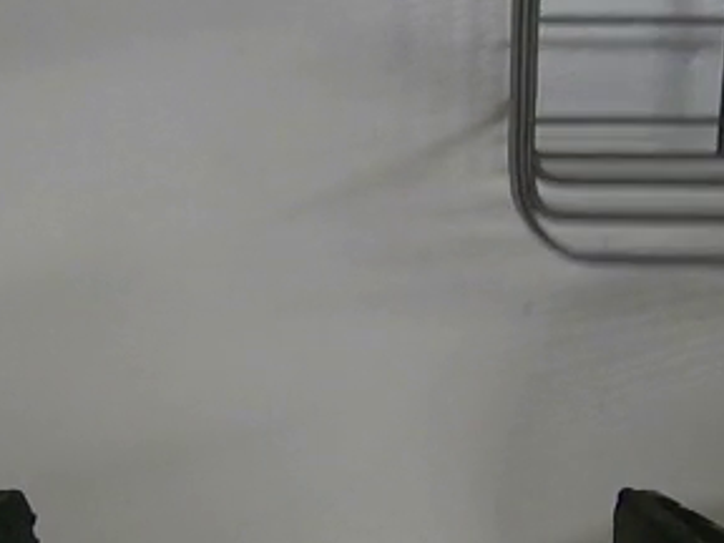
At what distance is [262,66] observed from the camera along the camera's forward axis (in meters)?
0.329

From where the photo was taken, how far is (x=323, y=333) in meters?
0.343

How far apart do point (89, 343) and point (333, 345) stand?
0.277 feet

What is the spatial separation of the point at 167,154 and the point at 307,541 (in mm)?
146

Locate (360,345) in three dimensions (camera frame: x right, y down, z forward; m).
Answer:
(0.000, 0.026, 0.344)

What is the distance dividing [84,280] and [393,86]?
0.122m

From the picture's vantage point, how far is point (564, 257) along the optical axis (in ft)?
1.123

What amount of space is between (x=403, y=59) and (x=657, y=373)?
14.0cm

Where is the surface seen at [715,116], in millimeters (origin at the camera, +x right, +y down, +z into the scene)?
(118, -51, 337)

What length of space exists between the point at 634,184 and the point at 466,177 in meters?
0.057

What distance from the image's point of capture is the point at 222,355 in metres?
0.342

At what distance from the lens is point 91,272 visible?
0.336m

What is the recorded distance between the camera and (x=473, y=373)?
1.138 feet

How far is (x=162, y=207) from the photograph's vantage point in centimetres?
33.4

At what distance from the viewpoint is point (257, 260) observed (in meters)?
0.338

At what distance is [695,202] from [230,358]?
0.168 metres

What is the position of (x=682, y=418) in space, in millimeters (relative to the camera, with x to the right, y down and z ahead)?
(116, 53, 353)

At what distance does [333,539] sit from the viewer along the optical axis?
0.354m
